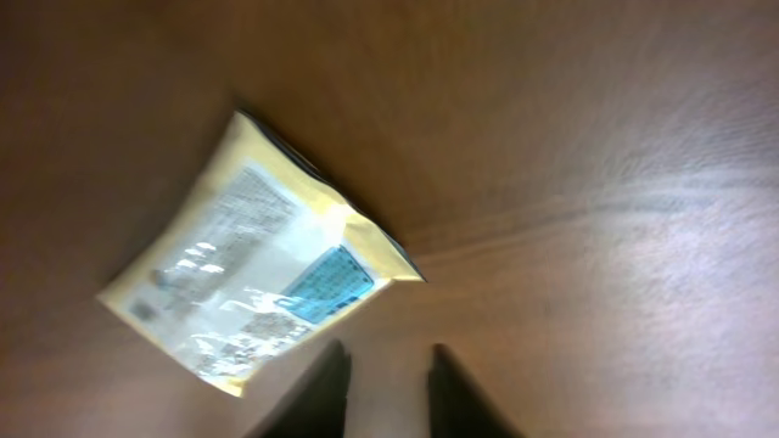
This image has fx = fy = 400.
gripper advance to level with the packet seen at (269, 259) = 13.4 cm
required lateral move for the packet seen at (269, 259) = Left
